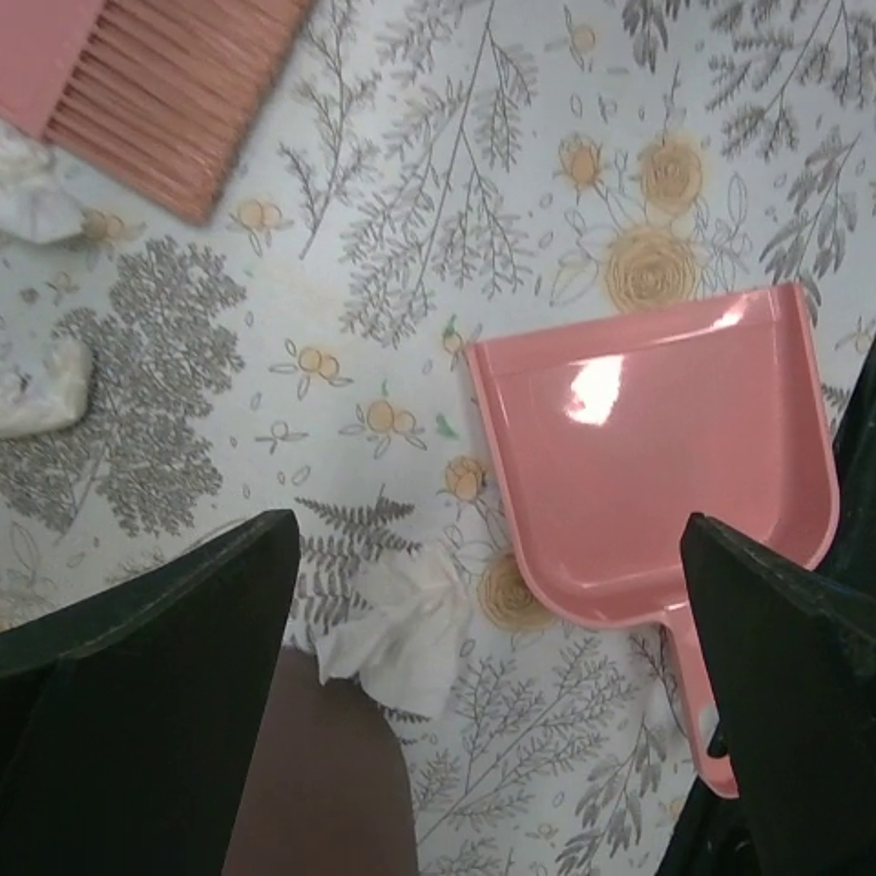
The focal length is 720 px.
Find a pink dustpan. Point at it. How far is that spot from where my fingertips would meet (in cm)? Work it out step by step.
Where the fingertips would meet: at (490, 531), depth ~ 14.9 cm
Pink dustpan: at (630, 424), depth ~ 31.1 cm
Forward = object depth - fingertip depth = 31.1 - 14.9 = 16.2 cm
Right of the fingertips ~ 5.9 cm
Down from the fingertips ~ -2.7 cm
Straight-line distance = sqrt(forward**2 + right**2 + down**2) = sqrt(16.2**2 + 5.9**2 + (-2.7)**2) = 17.5 cm
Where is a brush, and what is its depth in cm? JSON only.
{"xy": [143, 86], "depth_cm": 26.3}
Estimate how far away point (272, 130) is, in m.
0.276
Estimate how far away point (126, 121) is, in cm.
26.5
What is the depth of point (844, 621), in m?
0.088
